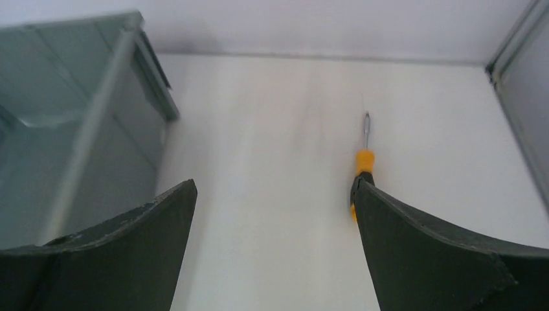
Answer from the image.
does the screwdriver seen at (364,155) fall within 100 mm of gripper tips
No.
